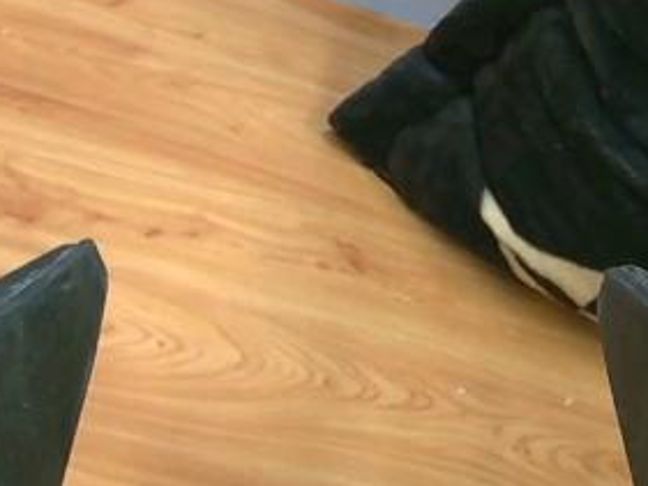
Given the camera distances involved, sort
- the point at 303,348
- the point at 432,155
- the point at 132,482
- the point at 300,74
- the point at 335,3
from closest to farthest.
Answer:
the point at 132,482 < the point at 303,348 < the point at 432,155 < the point at 300,74 < the point at 335,3

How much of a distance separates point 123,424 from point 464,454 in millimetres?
170

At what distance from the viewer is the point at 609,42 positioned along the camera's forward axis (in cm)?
41.8

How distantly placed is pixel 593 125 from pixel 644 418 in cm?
32.2

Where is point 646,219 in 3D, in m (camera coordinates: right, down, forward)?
(0.154, -0.011, 0.426)

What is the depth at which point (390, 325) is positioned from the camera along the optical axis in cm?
50.2

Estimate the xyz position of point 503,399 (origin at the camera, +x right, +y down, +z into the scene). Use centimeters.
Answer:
(9.8, 8.4, 49.2)

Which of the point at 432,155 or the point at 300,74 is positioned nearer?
the point at 432,155

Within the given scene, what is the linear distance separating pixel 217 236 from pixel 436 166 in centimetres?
13.1

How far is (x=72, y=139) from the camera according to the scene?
52.3 cm

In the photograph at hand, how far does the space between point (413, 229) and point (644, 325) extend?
0.425 m

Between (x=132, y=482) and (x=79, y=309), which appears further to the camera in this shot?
(x=132, y=482)

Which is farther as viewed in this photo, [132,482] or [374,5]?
[374,5]

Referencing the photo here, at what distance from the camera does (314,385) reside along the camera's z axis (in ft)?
1.531

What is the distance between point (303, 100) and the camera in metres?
0.596

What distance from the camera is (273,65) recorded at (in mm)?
610

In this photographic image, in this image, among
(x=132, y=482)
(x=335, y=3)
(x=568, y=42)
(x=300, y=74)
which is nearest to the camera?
(x=132, y=482)

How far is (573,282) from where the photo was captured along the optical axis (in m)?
0.475

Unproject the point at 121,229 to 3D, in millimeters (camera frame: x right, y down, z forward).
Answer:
(-110, -8, 494)

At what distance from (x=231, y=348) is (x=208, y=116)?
0.544 ft

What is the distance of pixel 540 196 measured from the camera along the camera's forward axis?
0.465m

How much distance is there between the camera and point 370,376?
48.0 cm

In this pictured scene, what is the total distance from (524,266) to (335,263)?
0.348 feet
